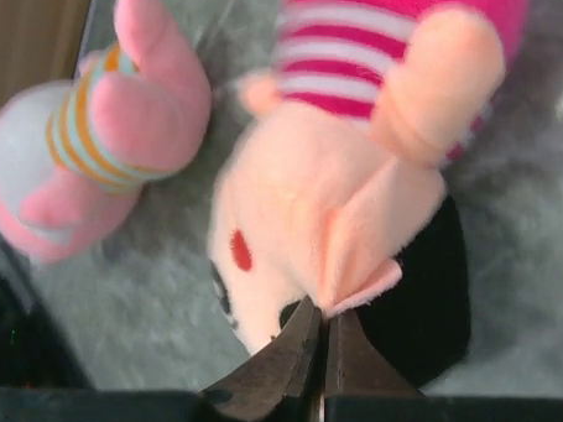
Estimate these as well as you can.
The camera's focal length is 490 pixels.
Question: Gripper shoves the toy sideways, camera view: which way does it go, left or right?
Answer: left

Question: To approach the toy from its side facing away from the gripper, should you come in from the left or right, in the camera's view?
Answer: left

